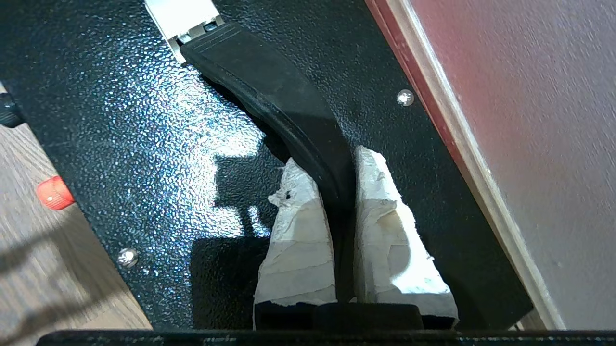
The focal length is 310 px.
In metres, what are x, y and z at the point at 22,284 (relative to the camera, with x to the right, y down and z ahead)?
(-0.389, 0.149, 0.417)

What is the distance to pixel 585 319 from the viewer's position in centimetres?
33.9

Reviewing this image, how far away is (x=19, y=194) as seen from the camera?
41.7 centimetres

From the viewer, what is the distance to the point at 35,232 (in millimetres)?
418

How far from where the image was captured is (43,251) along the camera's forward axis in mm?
419

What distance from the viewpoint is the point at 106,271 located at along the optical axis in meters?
0.428

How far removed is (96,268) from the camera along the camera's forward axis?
1.399 ft

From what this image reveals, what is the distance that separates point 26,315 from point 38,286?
4.2 centimetres

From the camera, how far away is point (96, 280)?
1.398 ft

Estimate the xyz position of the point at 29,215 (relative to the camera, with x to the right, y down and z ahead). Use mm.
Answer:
(-381, 54, 417)

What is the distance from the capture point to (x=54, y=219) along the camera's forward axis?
0.422 metres

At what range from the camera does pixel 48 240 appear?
0.420 m

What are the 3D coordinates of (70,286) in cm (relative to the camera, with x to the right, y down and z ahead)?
(-32.8, 15.3, 42.2)
